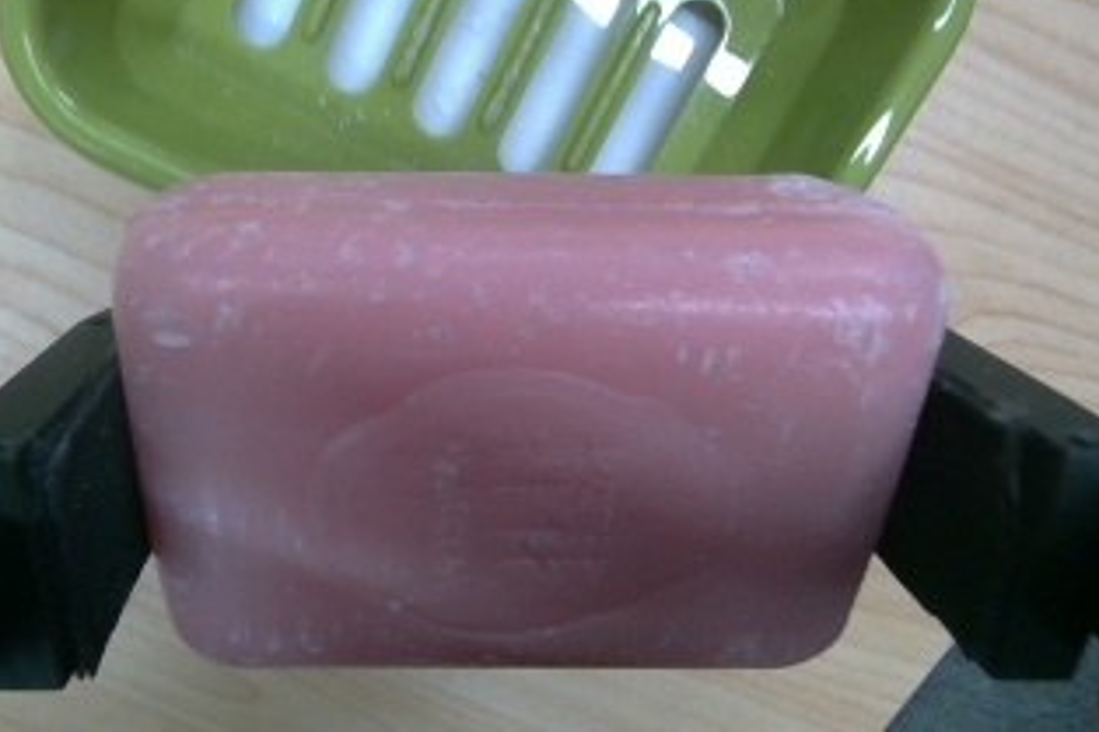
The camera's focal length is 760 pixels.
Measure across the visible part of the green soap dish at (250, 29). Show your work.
Actual size ≈ 13.7 cm
Edges: (1, 40), (957, 40)
Size in the image = 957 - 1 = 956 px
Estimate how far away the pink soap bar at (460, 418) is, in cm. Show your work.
Actual size ≈ 7.4 cm
Edges: (134, 418), (915, 418)
Size in the image = 915 - 134 = 781 px
Depth = focal length × actual size / size in the image = 760 × 7.4 / 781 = 7.2 cm
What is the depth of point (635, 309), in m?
0.064
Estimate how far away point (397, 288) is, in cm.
6.4
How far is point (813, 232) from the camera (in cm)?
6.6
